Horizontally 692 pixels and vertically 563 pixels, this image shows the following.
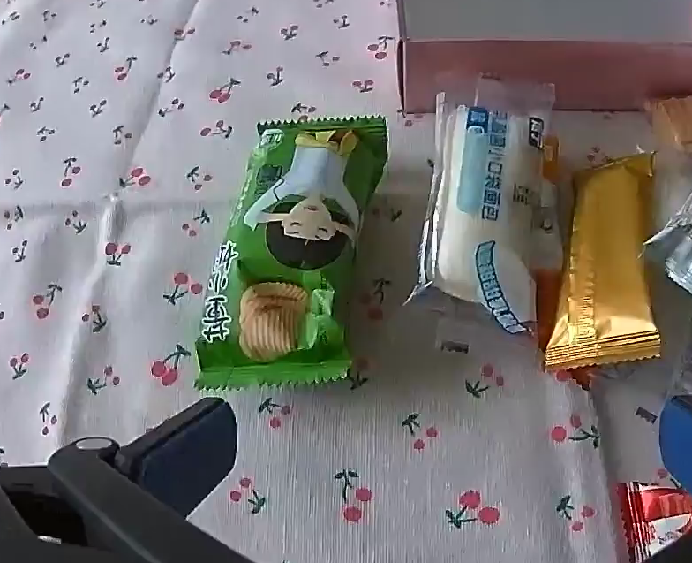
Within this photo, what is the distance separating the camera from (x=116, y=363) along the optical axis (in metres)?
0.259

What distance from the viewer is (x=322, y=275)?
22.6 centimetres

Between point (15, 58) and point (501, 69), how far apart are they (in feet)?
1.030

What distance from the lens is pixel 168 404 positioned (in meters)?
0.247

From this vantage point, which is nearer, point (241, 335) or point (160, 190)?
point (241, 335)

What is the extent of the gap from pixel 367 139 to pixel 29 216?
0.582 ft

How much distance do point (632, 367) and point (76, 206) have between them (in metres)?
0.261

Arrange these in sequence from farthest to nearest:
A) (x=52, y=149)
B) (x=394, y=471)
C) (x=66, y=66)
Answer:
(x=66, y=66) → (x=52, y=149) → (x=394, y=471)

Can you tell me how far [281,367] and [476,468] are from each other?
0.250 feet

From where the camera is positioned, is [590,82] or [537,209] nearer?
[537,209]

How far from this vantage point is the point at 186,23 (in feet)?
1.221

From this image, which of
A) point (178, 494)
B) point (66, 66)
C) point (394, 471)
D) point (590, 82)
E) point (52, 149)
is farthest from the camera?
point (66, 66)

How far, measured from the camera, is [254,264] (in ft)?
0.752

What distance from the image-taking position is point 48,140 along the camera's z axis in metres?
0.334

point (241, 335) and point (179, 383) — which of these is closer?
point (241, 335)

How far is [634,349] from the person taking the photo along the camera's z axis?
20.4cm

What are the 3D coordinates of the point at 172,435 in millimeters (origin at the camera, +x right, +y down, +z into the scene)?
(-33, 28, 117)

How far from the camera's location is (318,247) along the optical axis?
22.9 centimetres

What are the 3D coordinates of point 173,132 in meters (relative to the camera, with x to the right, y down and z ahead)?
(-0.090, -0.075, 0.323)

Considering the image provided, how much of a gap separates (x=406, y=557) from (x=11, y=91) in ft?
1.141

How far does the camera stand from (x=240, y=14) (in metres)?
0.370

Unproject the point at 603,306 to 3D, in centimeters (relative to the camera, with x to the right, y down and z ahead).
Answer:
(8.9, 0.9, 21.6)

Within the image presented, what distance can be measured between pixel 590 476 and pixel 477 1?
27.5 cm
